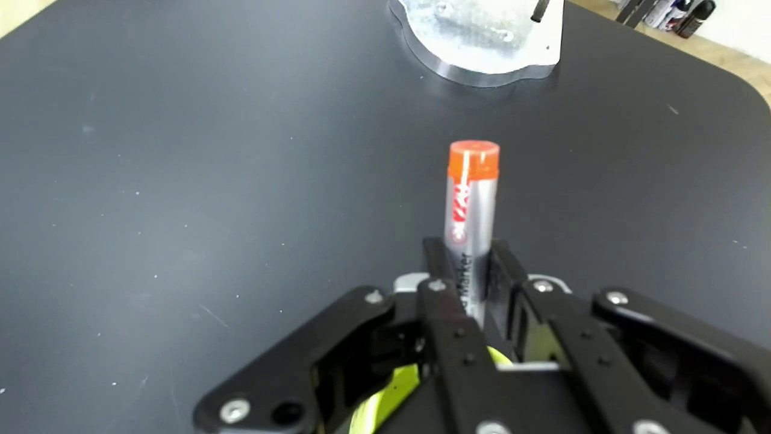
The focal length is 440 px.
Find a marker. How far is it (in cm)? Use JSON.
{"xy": [471, 207], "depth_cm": 15.4}
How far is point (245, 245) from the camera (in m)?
0.32
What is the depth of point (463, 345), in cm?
9.4
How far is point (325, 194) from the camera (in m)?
0.35
